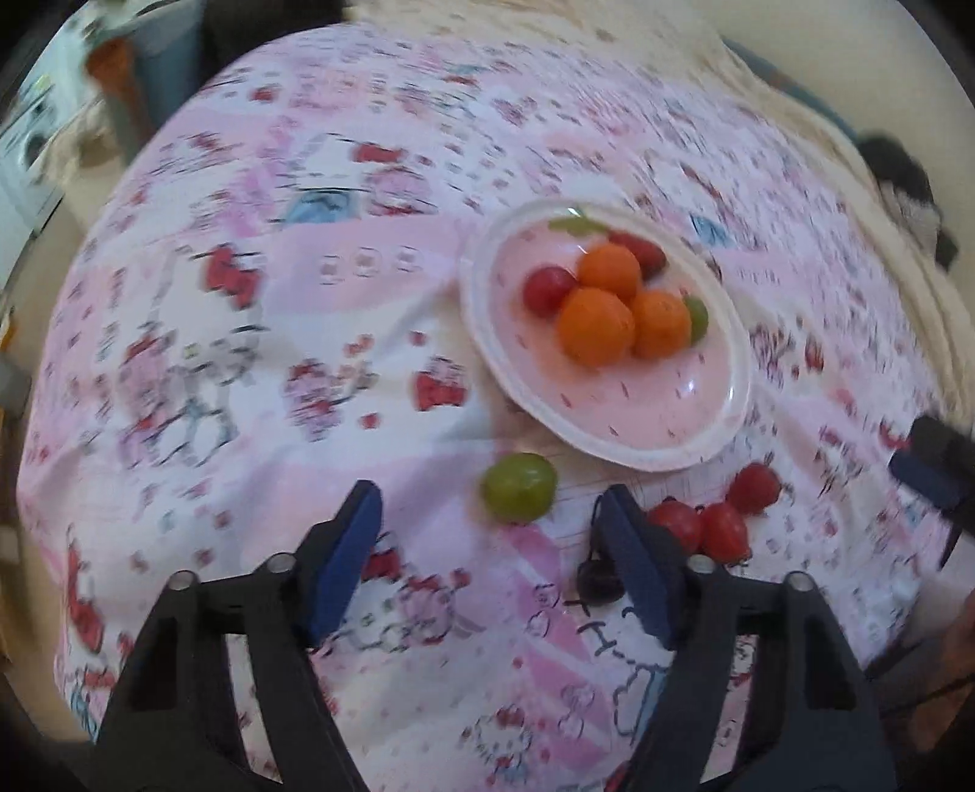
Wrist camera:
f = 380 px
[request] Would it be wrong to say the part of the Hello Kitty cloth located at (259, 342) is in the right half of the picture?
[reply] yes
[request] Which side edge of the image, left or right, would the pink plate located at (668, 413) reach first if pushed sideways along the shortest route out?
[reply] right
[request] If the goal is to get the pink plate located at (668, 413) farther from the photo's vertical midline, should I tap its right or left side?
[reply] left
